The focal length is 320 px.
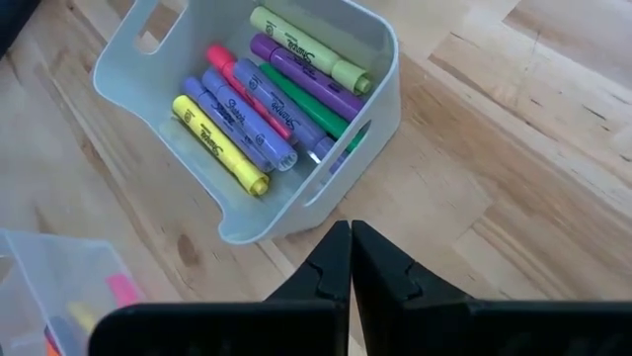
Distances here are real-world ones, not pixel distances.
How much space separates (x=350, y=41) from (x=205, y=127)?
0.439ft

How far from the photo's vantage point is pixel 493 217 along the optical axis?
0.643ft

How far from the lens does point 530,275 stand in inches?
7.23

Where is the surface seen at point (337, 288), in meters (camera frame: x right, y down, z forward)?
(0.003, 0.021, 0.062)

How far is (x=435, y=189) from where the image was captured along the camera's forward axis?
0.691 ft

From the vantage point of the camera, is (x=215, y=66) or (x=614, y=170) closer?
(x=614, y=170)

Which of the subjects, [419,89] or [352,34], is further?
[419,89]

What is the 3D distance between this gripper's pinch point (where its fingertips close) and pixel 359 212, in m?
0.119

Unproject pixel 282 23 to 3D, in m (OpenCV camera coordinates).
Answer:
(-0.030, -0.124, 0.254)

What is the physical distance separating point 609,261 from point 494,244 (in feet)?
0.183

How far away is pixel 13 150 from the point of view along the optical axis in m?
0.405

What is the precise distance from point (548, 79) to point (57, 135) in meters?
0.488

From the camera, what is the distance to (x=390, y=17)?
24.5cm

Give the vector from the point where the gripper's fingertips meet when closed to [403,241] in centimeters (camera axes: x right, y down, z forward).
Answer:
(4.4, 2.3, 10.4)

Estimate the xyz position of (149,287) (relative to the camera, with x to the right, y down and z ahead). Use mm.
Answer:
(-154, 97, 286)

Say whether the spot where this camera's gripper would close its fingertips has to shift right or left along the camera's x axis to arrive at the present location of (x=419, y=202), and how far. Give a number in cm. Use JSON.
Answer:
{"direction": "right", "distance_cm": 5.5}

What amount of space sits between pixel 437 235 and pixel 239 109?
16.8cm

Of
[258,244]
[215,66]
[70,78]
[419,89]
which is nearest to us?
[419,89]

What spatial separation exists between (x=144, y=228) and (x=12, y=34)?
39.6 cm

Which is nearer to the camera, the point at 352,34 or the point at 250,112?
the point at 352,34

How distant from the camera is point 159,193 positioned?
30.1cm

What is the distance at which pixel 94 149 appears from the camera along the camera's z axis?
34.7 centimetres

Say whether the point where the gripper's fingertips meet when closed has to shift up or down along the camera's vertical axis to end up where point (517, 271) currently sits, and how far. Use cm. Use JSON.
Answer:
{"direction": "down", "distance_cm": 3.5}

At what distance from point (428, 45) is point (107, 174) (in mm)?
331

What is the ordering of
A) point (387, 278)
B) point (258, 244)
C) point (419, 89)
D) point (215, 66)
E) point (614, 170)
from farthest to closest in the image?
point (215, 66) → point (258, 244) → point (419, 89) → point (614, 170) → point (387, 278)

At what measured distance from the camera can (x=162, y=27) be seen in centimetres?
34.2

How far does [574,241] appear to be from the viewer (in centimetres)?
17.9
